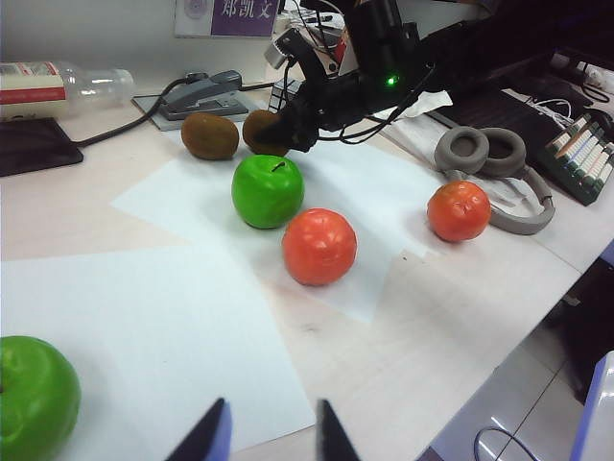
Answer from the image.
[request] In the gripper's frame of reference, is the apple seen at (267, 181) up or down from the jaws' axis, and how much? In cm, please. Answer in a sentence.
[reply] The up/down move of the end effector in its own frame that lines it up with the apple seen at (267, 181) is 9.4 cm down.
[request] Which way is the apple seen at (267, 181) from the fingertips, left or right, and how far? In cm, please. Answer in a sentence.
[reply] In the left-right direction, the apple seen at (267, 181) is displaced from the claw by 4.4 cm to the left.
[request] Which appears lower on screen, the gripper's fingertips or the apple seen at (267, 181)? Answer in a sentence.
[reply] The gripper's fingertips are lower in the frame.
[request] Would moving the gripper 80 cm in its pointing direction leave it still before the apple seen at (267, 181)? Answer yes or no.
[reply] No.
